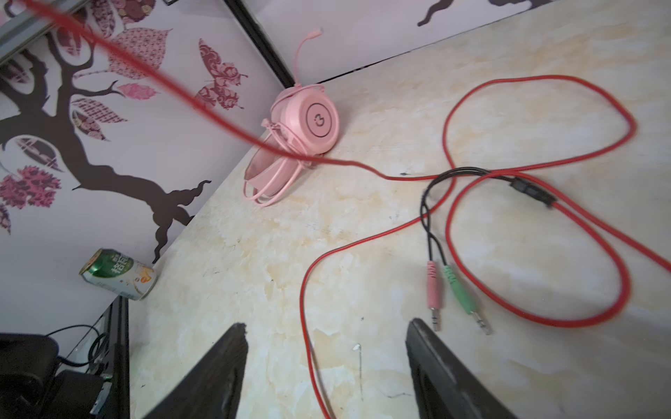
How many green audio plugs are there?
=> Just one.
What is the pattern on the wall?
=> Dark tree branches with pink leaves and flowers.
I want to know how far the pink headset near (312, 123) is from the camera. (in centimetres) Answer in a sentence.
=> The pink headset near (312, 123) sits about 37.6 cm away.
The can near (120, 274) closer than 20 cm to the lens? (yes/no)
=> no
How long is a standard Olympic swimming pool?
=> A standard Olympic swimming pool is 50 metres long.
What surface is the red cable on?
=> It is on a shiny, cream-coloured surface with a marble-like look.
